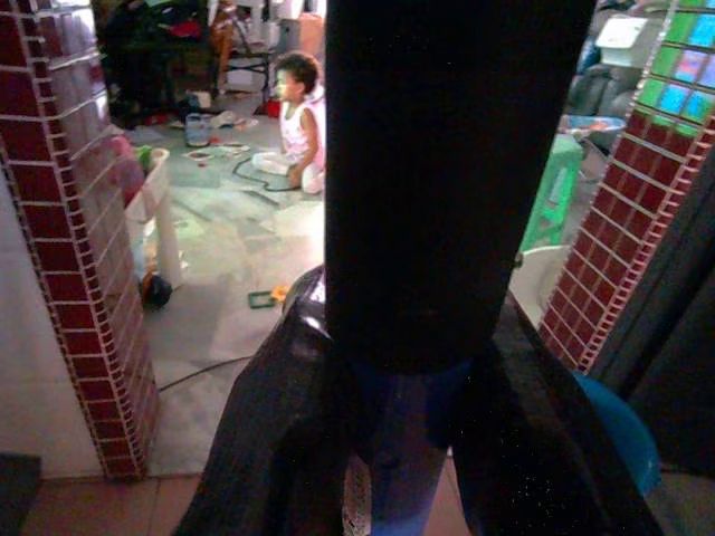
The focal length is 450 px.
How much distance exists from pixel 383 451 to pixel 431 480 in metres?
0.027

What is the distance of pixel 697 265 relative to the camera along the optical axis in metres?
0.780

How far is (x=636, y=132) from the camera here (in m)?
0.789

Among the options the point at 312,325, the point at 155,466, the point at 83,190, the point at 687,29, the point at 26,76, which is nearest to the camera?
the point at 312,325

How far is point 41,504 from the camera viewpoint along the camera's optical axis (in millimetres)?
783

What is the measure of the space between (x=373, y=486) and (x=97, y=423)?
814 millimetres

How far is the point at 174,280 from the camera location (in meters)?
1.278

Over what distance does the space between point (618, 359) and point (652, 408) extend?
13.8 centimetres

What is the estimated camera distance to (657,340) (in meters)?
0.870

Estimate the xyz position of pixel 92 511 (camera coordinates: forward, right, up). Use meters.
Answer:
(0.784, -0.461, -0.431)

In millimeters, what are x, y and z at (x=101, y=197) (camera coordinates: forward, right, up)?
(616, -351, 90)

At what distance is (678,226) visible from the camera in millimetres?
745

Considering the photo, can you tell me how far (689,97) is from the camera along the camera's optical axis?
2.254 ft

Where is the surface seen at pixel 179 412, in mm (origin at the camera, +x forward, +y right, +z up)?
(962, -381, -318)

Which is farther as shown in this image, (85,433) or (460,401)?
(85,433)

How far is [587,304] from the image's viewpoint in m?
0.898

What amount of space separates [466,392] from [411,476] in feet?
0.065

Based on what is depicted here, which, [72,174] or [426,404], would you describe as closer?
[426,404]

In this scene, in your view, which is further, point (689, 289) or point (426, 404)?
point (689, 289)

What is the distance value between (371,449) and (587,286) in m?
0.943

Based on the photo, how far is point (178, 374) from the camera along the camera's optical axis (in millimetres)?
1042

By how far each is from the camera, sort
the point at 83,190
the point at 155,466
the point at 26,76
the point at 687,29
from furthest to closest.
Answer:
the point at 155,466 > the point at 687,29 > the point at 83,190 > the point at 26,76

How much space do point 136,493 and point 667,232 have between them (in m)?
1.029
